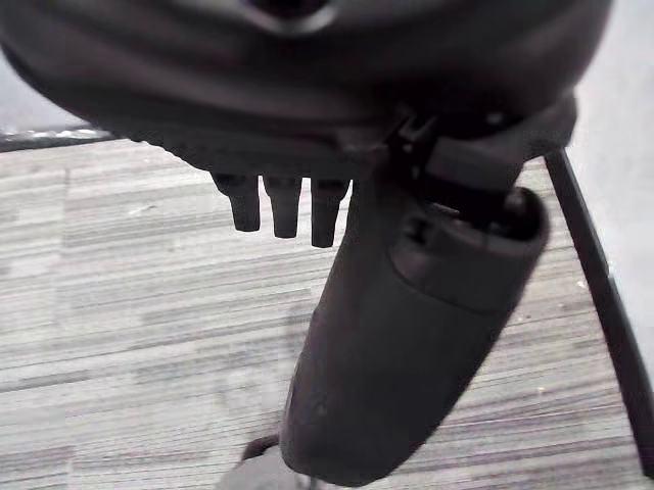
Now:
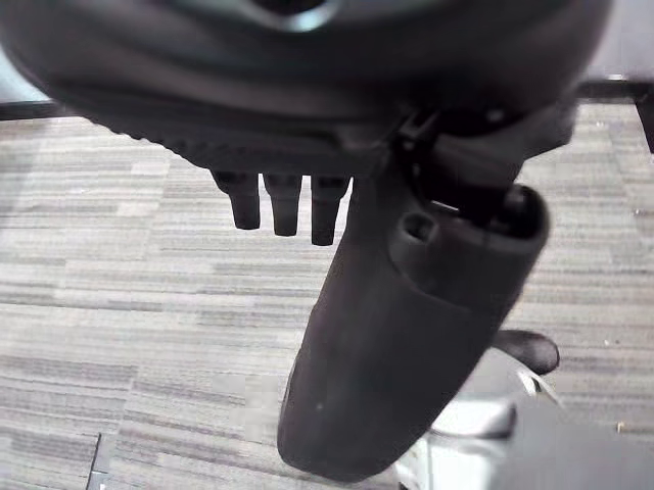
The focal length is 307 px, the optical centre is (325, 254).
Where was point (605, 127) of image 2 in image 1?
out of view
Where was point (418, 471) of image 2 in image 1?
out of view
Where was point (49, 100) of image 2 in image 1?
hidden
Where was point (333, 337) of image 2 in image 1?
on the gripper
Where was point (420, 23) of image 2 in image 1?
on the gripper
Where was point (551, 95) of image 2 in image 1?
on the gripper
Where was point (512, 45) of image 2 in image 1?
on the gripper
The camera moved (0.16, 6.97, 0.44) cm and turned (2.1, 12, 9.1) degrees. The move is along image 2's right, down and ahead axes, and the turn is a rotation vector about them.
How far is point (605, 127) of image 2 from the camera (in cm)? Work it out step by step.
Match in image 1: out of view, so can't triangulate
Depth by eye ≈ 82.9 cm
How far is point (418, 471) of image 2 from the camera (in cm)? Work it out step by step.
Match in image 1: out of view, so can't triangulate
Depth by eye ≈ 49.9 cm
